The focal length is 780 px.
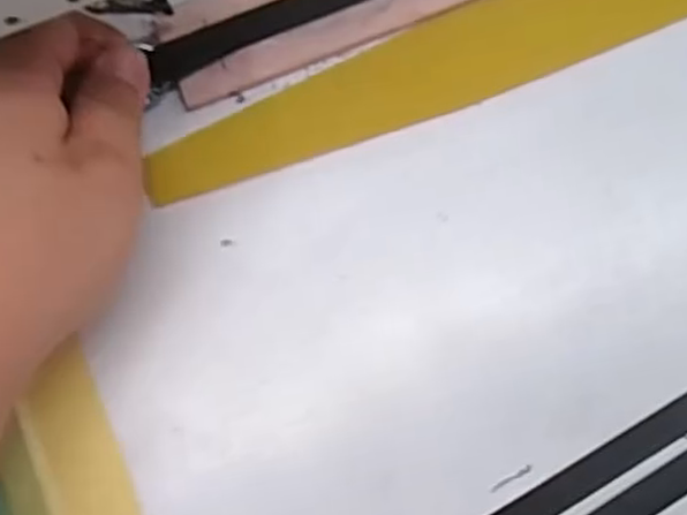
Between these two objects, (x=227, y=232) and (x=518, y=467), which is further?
(x=227, y=232)

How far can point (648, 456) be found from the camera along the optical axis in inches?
10.50

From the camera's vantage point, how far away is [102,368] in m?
0.299

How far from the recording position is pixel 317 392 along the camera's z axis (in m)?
0.292

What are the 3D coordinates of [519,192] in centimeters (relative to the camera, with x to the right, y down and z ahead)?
(6.7, -2.4, 28.6)

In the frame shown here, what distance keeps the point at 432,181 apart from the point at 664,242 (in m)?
0.091

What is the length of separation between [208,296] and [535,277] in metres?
0.122

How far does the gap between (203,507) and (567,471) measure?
0.129 metres

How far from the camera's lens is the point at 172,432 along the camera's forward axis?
293 millimetres

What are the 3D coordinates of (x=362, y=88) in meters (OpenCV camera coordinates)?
(0.008, -0.067, 0.305)

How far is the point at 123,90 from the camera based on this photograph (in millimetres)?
288

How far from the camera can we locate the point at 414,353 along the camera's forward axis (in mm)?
290

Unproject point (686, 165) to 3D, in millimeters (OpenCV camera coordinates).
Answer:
(132, -35, 282)

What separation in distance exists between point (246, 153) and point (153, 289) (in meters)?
0.061

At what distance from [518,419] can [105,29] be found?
20.8cm

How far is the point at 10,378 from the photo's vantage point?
0.822 feet

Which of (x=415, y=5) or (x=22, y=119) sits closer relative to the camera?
(x=22, y=119)

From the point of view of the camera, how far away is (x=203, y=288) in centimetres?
29.9

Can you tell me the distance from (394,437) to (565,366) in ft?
0.221

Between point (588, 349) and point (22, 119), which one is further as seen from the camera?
point (588, 349)

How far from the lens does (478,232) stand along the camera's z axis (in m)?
0.289
